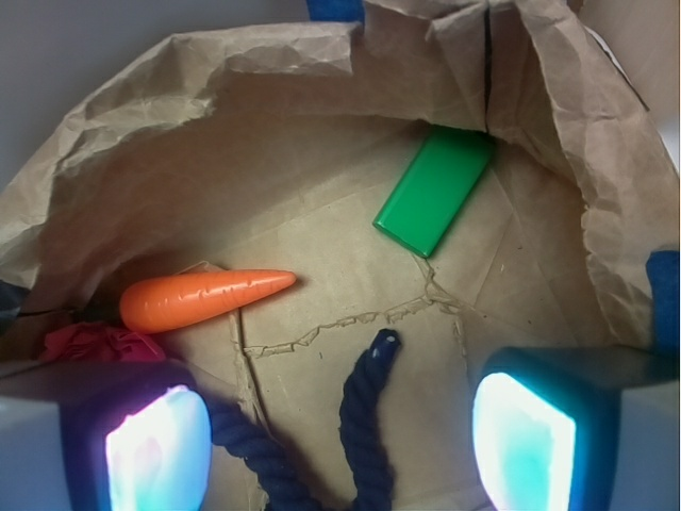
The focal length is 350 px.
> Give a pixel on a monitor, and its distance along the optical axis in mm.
I can't see the monitor here.
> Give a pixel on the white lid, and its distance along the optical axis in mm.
This photo doesn't show any white lid.
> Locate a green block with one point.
column 433, row 190
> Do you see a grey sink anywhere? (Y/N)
N
